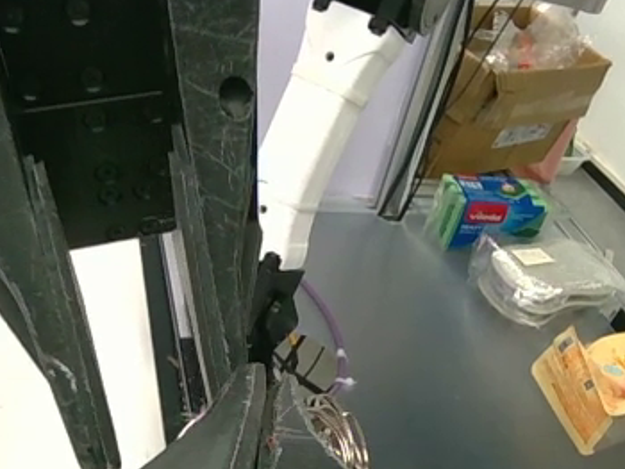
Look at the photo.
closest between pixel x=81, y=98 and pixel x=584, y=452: pixel x=81, y=98
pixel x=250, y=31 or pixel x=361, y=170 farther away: pixel x=361, y=170
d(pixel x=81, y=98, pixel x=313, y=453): 9.4 cm
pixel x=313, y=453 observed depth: 9.4 cm
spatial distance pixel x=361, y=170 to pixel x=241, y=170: 73.8 cm
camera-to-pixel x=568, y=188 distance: 290.4 cm
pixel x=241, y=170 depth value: 15.7 cm
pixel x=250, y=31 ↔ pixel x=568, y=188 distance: 295.5 cm
